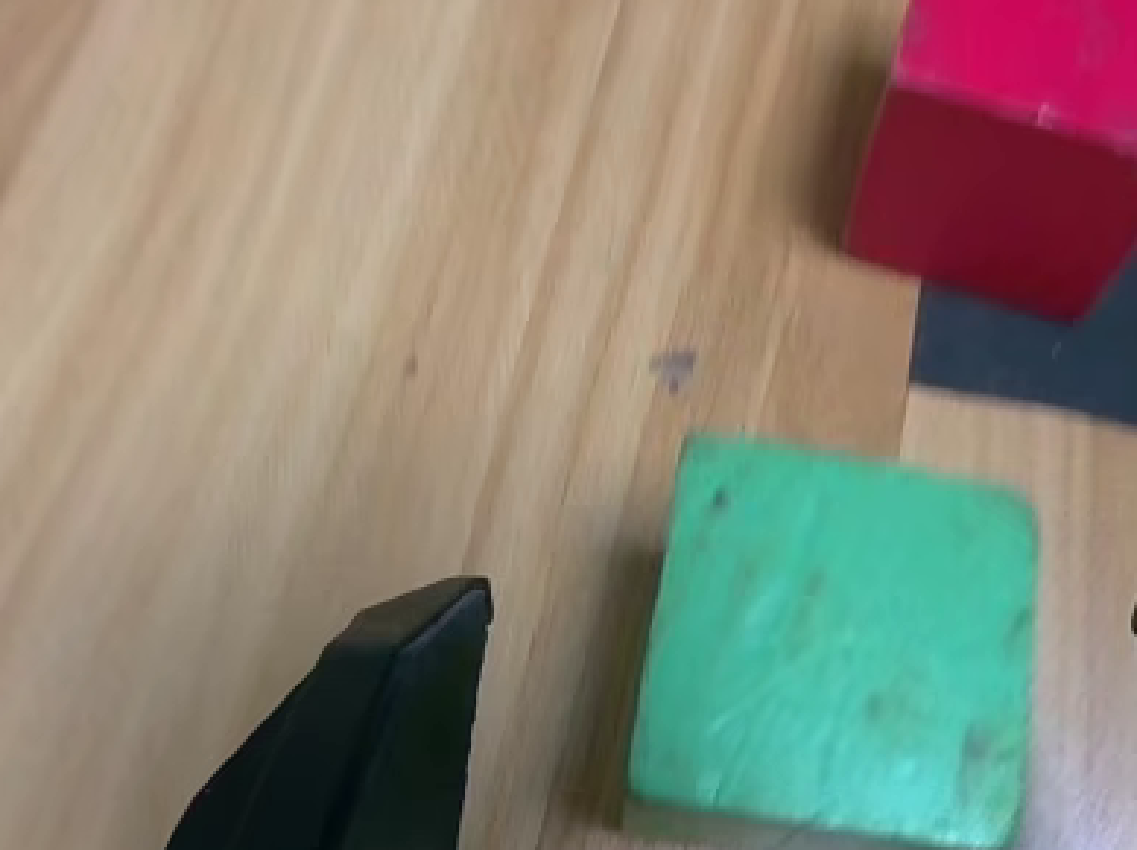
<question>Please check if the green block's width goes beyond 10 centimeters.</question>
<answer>no</answer>
